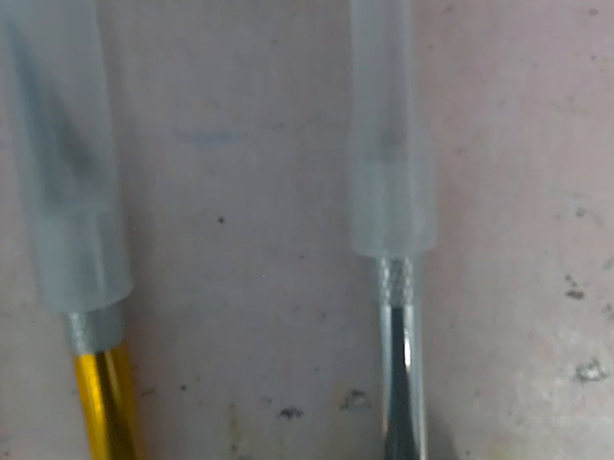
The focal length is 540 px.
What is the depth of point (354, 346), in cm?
8.5
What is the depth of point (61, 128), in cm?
7.5
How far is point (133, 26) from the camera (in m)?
0.073
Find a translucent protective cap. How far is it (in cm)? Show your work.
Location: (53, 48)
Opposite edges: (15, 151), (112, 137)
Apparent size = sqrt((112 - 15)^2 + (151 - 137)^2) = 98 px
Actual size: about 1.4 cm
Distance = focal length * actual size / apparent size = 540 * 1.4 / 98 = 7.7 cm
